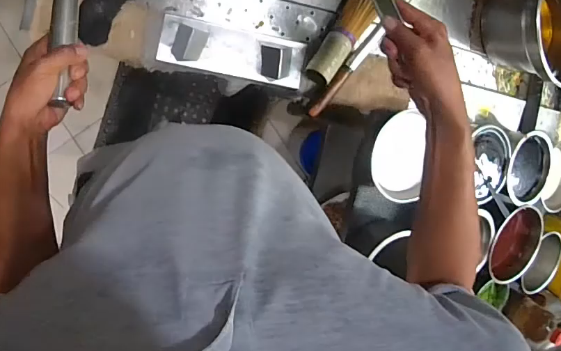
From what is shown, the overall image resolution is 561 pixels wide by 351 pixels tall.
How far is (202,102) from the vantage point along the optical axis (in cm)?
135.4

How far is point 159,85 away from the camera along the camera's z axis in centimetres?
130.5

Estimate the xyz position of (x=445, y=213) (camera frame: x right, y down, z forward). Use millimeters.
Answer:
(185, 51, 455)

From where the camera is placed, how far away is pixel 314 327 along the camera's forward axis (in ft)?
0.809

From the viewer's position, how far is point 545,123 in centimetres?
91.3

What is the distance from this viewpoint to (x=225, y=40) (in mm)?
686

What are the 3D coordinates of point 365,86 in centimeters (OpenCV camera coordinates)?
(15.6, -15.1, 75.0)

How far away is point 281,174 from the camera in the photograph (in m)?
0.425

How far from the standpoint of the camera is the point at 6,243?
0.396m

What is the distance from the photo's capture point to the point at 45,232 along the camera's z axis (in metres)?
0.446

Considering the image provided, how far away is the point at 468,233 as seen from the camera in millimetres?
465
